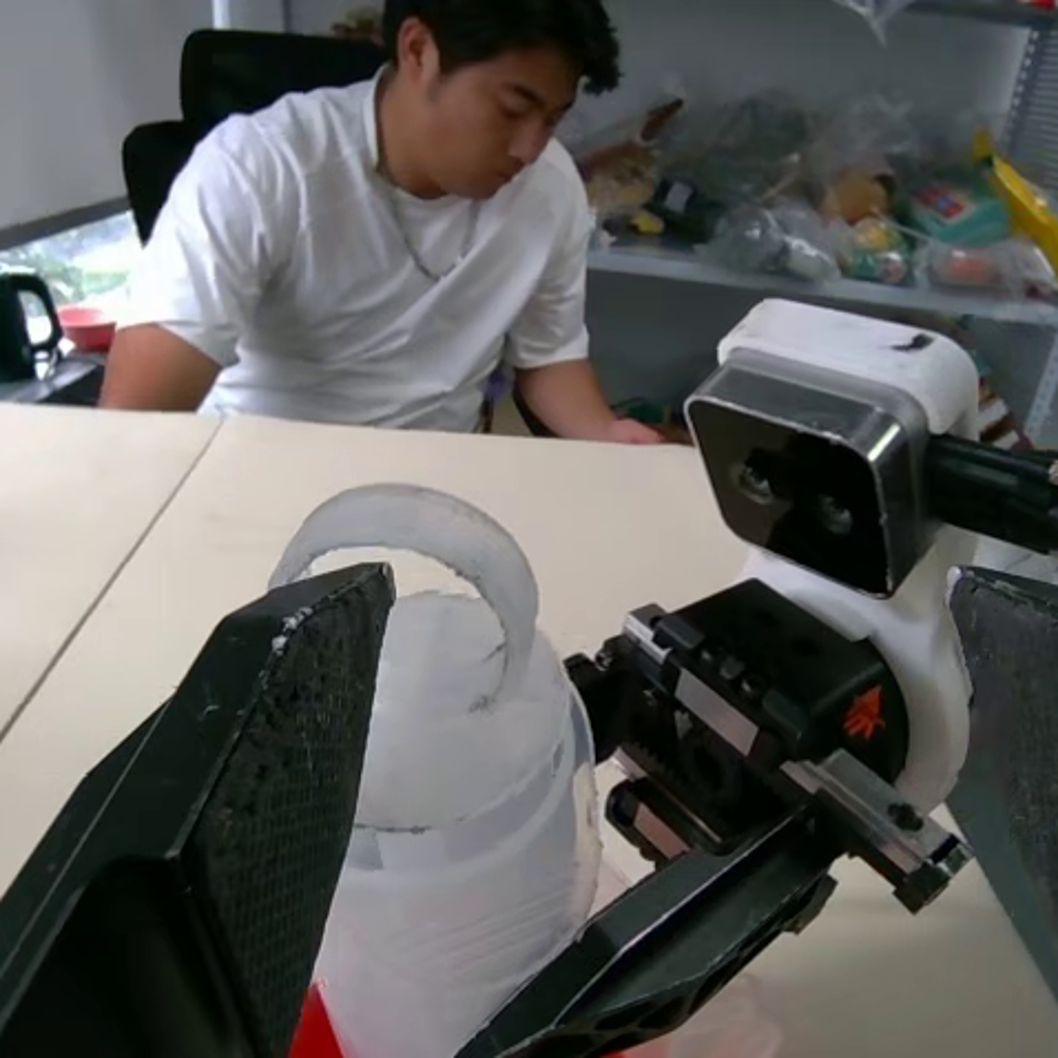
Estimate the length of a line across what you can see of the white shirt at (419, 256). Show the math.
Physical size ≈ 44.9 cm
Opposite edges: (152, 239), (585, 268)
Size in pixels = √((585 - 152)² + (268 - 239)²) = 434 px
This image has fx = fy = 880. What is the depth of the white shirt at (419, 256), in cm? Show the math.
Depth = focal length × physical size / size in pixels = 880 × 44.9 / 434 = 91.0 cm
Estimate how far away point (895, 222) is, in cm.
152.6
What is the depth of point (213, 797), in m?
0.060
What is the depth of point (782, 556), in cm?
17.7
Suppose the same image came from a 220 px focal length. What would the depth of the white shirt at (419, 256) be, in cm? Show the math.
Depth = focal length × physical size / size in pixels = 220 × 44.9 / 434 = 22.8 cm
